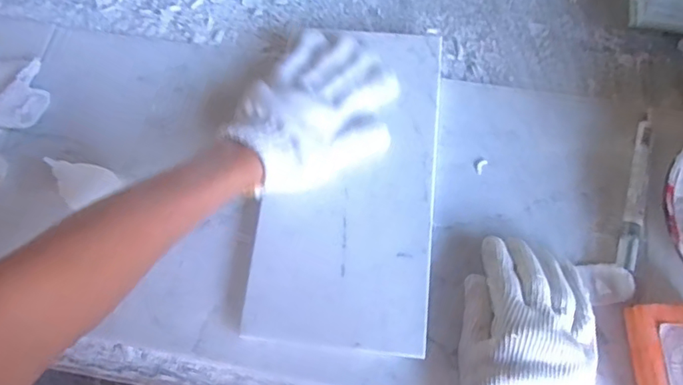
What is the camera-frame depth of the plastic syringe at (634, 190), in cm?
45.6
